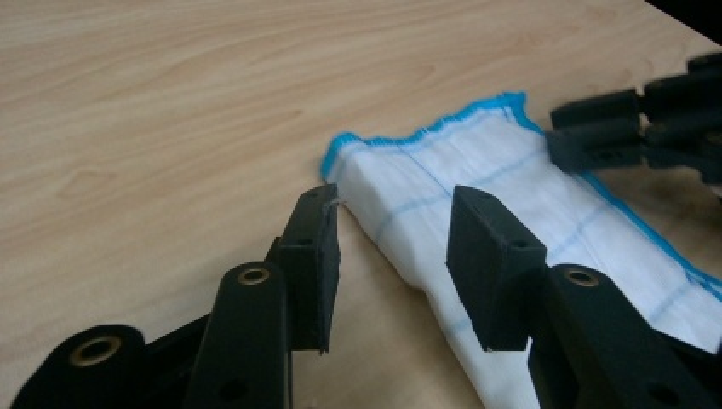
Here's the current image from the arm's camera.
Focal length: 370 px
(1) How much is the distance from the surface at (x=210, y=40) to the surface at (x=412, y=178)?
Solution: 15.1 centimetres
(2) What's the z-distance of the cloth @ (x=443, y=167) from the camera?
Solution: 18.1 centimetres
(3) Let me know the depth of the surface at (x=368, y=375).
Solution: 12.7 centimetres
